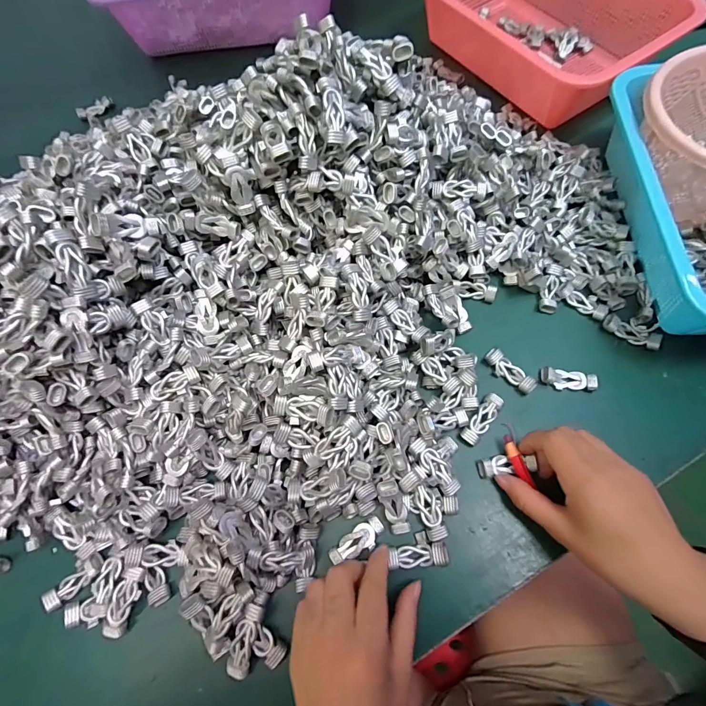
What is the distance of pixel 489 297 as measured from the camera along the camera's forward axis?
343 mm

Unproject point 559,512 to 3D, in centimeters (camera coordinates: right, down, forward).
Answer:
(13.6, 10.6, 25.1)

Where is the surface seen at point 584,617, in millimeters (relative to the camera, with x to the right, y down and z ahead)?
(216, 247, 355)

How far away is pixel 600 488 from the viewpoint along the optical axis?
0.233 m

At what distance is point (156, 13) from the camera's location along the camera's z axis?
1.533 feet

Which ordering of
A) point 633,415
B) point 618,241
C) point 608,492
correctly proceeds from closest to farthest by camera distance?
point 608,492 → point 633,415 → point 618,241

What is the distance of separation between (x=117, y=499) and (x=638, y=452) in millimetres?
398

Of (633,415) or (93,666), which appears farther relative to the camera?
(633,415)

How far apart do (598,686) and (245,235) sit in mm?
494

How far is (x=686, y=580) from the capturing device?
21.7cm

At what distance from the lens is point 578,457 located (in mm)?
246

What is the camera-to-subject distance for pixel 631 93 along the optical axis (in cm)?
33.3

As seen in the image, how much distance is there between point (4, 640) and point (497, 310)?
0.461 m

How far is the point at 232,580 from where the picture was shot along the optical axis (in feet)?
0.858

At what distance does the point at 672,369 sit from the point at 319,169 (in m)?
0.329

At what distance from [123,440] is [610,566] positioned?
33.0cm

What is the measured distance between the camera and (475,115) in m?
0.356

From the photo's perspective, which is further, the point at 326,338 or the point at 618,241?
the point at 618,241

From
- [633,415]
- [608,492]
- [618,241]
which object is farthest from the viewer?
[618,241]

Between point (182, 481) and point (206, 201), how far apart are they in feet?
0.719

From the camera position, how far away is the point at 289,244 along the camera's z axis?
0.313 metres

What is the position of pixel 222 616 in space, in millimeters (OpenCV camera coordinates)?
(-87, 176, 254)

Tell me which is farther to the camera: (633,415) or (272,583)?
(633,415)
